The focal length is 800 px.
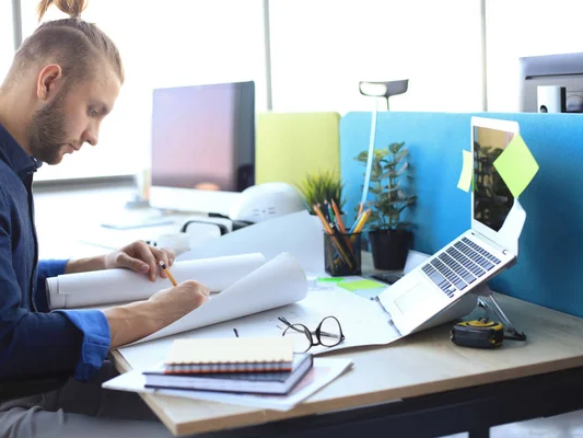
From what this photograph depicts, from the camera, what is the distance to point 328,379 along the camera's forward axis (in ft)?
3.53

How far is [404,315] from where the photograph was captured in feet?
4.47

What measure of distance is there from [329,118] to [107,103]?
3.46 feet

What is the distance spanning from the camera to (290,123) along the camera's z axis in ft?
8.33

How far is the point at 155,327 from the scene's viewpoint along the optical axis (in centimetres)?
133

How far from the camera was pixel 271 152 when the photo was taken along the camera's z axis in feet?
8.66

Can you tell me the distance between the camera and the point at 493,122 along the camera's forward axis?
1399 millimetres

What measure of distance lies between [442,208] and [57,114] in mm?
868

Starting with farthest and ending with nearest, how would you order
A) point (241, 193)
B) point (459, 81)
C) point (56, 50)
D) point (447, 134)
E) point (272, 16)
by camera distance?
point (459, 81) → point (272, 16) → point (241, 193) → point (447, 134) → point (56, 50)

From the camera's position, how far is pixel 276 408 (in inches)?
38.5

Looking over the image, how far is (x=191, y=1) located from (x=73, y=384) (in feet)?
9.32

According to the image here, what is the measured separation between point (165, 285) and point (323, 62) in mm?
3080

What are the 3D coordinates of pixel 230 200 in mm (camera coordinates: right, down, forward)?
(-186, -55, 2410)

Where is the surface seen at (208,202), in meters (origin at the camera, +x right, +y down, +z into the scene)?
(-0.26, -0.05, 2.50)

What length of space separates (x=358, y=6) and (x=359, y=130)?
8.52 ft

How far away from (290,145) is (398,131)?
2.10 feet

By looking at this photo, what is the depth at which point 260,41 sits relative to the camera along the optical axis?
4182 millimetres

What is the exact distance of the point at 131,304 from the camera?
1.34 metres

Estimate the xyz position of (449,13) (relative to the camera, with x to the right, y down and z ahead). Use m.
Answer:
(0.99, -1.29, 5.03)

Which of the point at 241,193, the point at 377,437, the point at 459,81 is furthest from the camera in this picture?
the point at 459,81

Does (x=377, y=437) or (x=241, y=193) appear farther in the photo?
(x=241, y=193)

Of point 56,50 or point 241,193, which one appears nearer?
point 56,50
